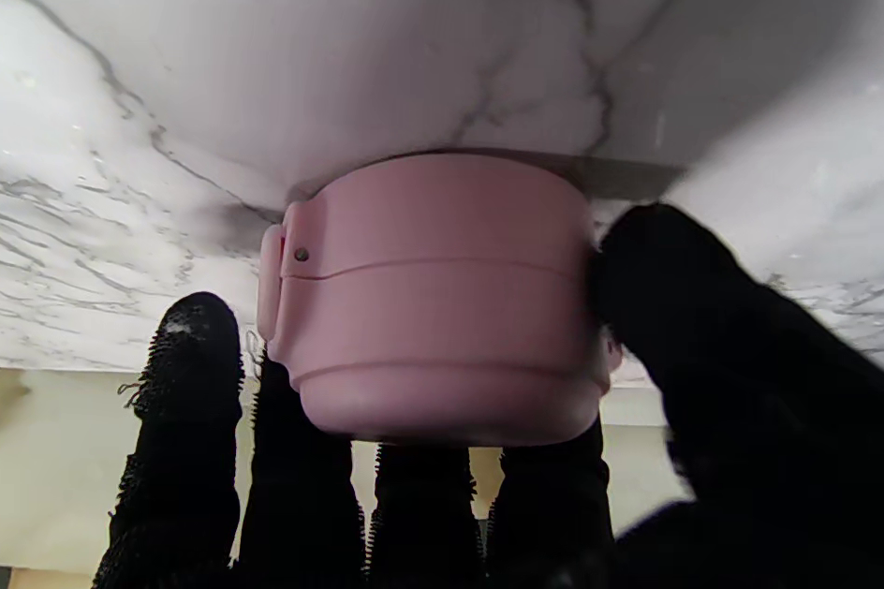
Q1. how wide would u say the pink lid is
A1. 2.3 inches

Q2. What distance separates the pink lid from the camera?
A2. 3.0 inches

